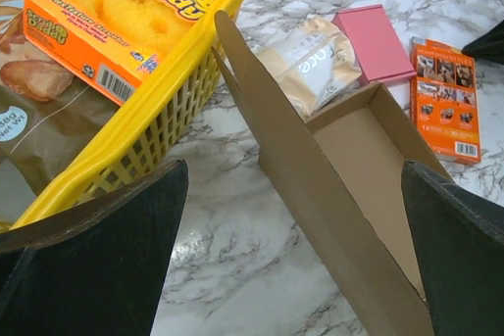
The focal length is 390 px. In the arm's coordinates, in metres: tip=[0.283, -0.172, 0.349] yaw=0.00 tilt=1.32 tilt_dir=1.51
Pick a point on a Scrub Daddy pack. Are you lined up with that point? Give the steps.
Scrub Daddy pack: at (112, 19)
Going straight down, the gripper lands at: (240, 256)
Gap right in the image ≈ -0.120 m
Gap up in the image ≈ 0.147 m
Image right, in the arm's axes = (cos(yaw), sin(yaw)) = (cos(0.00), sin(0.00)) = (1.000, 0.000)
Image up, in the arm's axes = (-sin(yaw), cos(yaw)) = (0.000, 1.000)
Move = gap right · image right + gap up · image up = -0.120 · (1.000, 0.000) + 0.147 · (0.000, 1.000) = (-0.120, 0.147) m
New position = tip + move = (0.283, -0.172) + (-0.120, 0.147) = (0.163, -0.025) m
Length of the move = √((-0.120)² + 0.147²) = 0.190 m
Lined up (within 0.02 m)? 0.190 ≥ 0.02, so no
